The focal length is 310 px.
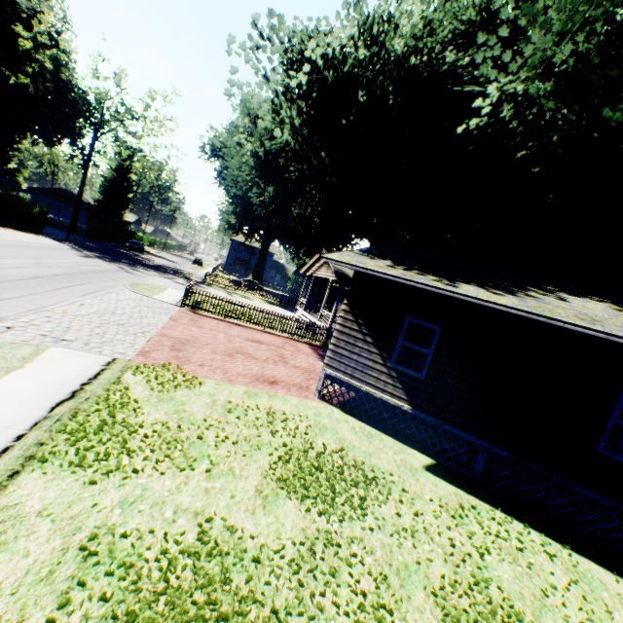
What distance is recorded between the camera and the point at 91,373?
7.06 metres

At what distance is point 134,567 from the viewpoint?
3426 millimetres

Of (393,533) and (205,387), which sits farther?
(205,387)

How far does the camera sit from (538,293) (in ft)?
28.2

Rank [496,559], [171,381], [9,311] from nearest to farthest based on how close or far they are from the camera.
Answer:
[496,559] → [171,381] → [9,311]

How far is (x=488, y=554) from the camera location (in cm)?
553

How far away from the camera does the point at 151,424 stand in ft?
19.8

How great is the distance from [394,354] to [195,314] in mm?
11953

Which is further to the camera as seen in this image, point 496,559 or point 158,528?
point 496,559

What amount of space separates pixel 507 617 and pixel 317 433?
15.1 ft

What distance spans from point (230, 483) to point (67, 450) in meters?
2.49

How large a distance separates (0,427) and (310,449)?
5403 mm

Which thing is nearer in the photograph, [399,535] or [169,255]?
[399,535]

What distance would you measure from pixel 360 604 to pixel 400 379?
605 centimetres

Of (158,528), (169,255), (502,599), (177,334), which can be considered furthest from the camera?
(169,255)

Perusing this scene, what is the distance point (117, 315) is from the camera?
12141 millimetres

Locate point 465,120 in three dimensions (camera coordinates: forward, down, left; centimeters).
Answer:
(1135, -697, -562)

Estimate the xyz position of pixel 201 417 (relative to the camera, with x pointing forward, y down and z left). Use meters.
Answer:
(6.93, 2.35, 2.46)

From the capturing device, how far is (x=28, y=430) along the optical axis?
475 cm

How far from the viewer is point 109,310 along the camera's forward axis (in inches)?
493

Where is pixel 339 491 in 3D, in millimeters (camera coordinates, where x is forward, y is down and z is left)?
(5816, 3354, -518)

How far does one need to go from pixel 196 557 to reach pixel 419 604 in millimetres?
2968

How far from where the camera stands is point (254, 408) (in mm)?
8211
